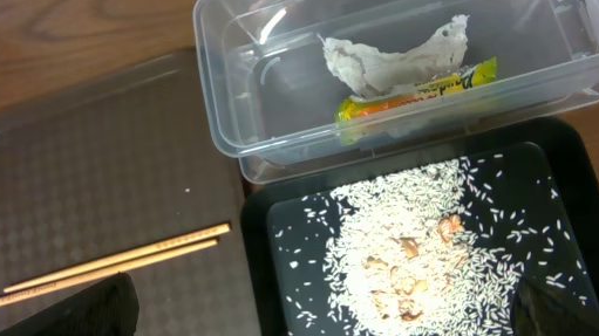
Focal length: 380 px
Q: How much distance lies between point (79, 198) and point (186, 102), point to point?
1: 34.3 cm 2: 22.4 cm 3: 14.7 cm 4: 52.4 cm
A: 3
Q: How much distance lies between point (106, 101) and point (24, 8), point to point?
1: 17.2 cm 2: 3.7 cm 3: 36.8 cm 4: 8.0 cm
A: 1
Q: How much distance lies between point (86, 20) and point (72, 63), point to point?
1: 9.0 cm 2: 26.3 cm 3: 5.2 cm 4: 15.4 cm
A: 3
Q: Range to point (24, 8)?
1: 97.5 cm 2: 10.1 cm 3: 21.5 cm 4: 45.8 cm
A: 4
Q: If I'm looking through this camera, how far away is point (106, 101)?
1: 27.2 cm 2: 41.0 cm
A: 2
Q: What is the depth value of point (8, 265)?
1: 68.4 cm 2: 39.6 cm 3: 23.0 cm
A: 2
